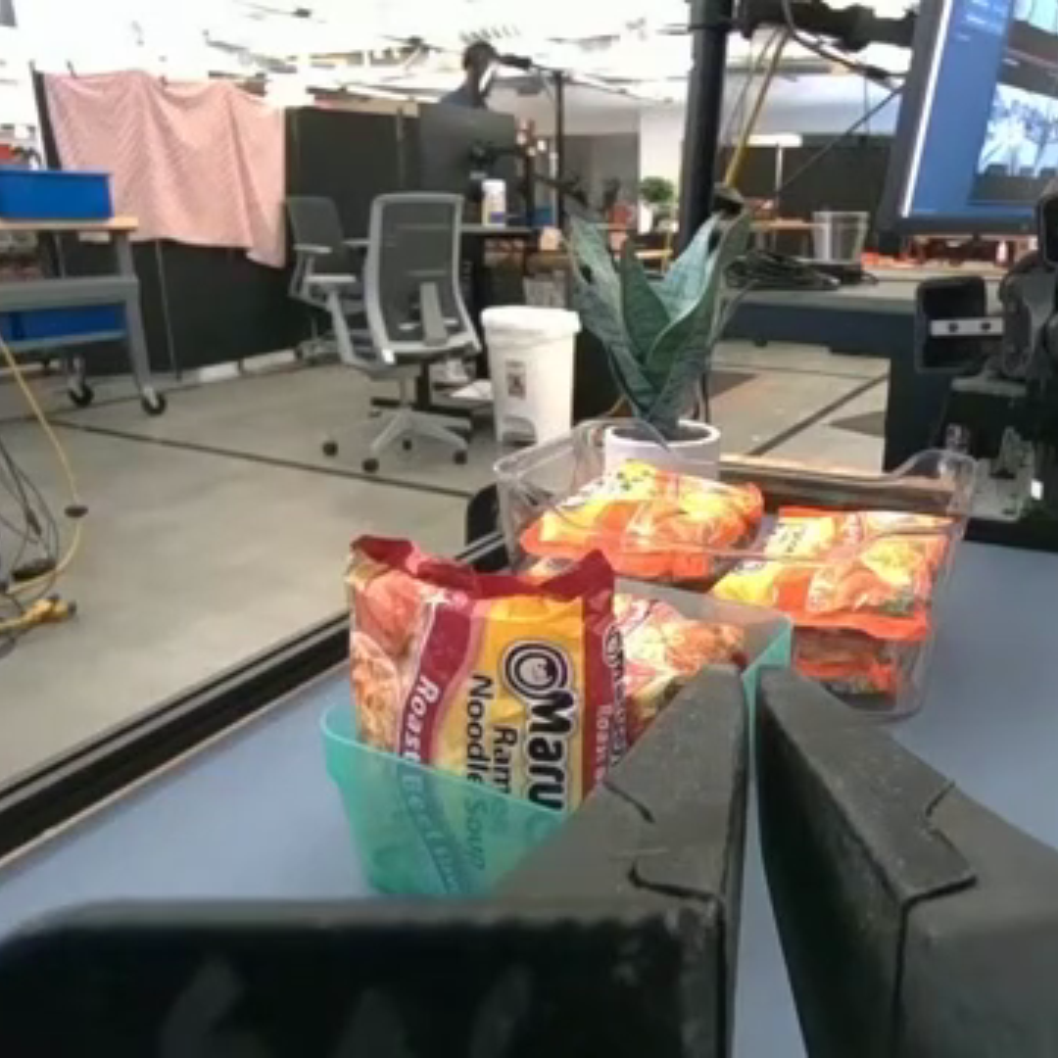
**Question:** narrower than 0.47 m, the pink cloth? (Y/N)
**Answer:** N

**Question:** the depth at the potted plant at 650,318 in m? Round it. Digits only.
**Answer:** 0.7

**Question:** how far between the pink cloth at 180,136 and the potted plant at 650,318
Report lengths in m. Round it. Digits only.
**Answer:** 5.5

